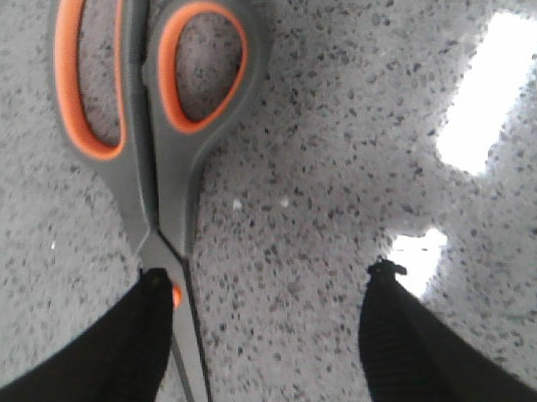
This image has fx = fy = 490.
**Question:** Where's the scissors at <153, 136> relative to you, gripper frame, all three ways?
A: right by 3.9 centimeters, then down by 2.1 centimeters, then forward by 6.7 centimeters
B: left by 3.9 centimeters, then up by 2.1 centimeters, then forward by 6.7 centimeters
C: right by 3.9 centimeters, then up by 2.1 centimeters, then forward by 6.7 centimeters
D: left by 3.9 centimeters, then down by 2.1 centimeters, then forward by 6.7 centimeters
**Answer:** B

